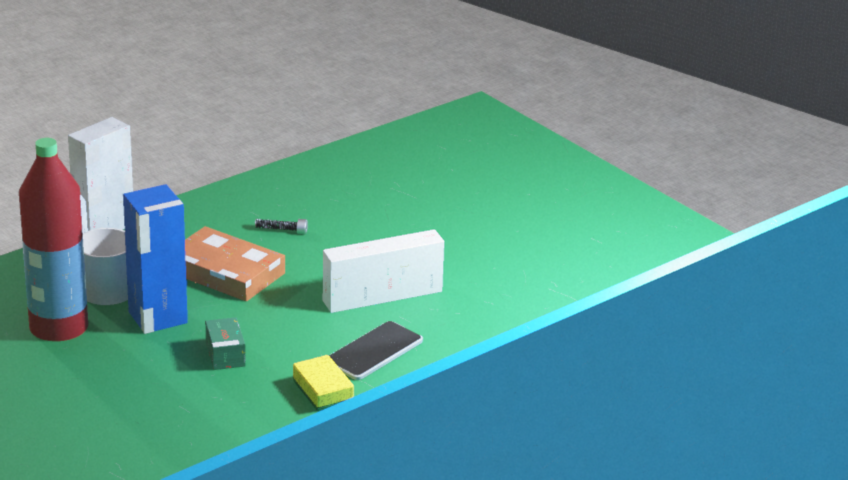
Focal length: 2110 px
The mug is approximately 6 centimeters in width.
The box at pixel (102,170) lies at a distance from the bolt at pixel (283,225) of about 30 centimeters.
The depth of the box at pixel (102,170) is 334 centimeters.
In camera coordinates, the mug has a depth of 320 centimeters.
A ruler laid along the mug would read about 12 centimeters.
